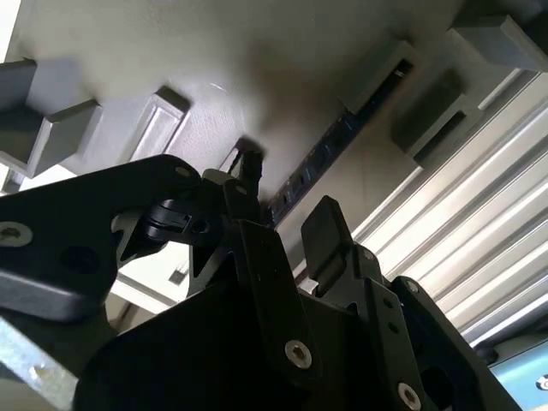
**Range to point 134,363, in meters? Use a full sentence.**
Point 134,363 has a depth from the camera of 0.056 meters.

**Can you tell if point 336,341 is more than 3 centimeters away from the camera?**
yes

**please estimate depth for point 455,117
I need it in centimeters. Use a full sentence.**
The camera is separated from point 455,117 by 15.7 centimeters.

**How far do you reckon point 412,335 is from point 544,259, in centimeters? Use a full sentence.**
Taking depth into account, point 412,335 and point 544,259 are 18.8 centimeters apart.

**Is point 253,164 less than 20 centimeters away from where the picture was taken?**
yes

